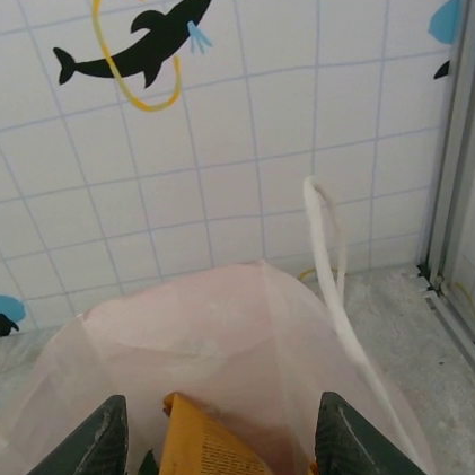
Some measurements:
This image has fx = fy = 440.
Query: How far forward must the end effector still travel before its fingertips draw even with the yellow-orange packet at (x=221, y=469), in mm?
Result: 118 mm
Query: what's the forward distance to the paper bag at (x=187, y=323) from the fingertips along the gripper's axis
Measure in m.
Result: 0.145 m
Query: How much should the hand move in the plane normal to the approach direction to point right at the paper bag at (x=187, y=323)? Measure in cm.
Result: left 1.9 cm; down 7.6 cm
